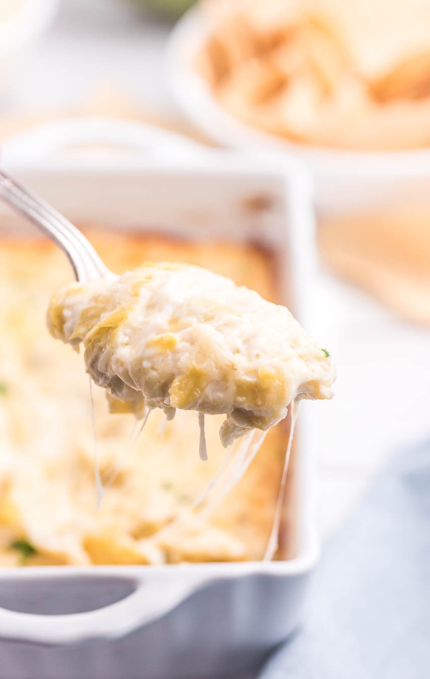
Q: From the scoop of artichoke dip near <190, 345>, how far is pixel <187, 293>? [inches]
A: About 0.9 inches.
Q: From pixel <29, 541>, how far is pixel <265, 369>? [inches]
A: About 5.5 inches.
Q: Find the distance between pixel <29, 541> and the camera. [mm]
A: Maybe 433 millimetres.
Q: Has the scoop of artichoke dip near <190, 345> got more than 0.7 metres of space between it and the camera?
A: No
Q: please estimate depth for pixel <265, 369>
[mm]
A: Its depth is about 331 millimetres.
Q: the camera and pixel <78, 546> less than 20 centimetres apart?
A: No
